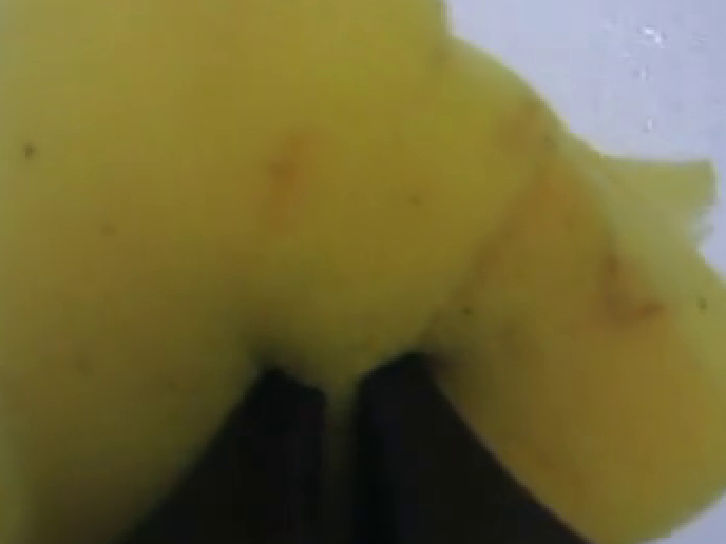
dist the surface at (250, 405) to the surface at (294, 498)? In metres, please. 0.017 metres
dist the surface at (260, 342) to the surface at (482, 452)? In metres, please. 0.034 metres
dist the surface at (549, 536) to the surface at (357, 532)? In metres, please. 0.035 metres
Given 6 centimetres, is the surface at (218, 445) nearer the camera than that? No
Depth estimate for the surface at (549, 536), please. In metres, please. 0.078 metres
